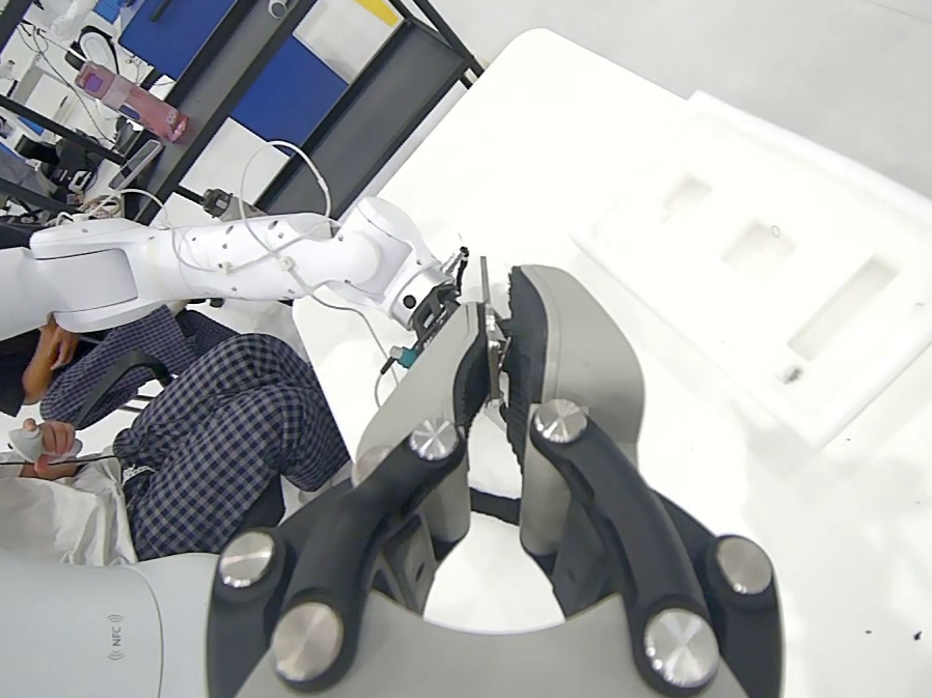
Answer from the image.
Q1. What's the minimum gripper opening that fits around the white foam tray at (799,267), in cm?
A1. Probably around 20.6 cm.

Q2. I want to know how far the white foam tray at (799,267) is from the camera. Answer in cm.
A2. It's 41.0 cm away.

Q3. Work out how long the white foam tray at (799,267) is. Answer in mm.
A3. Probably 291 mm.

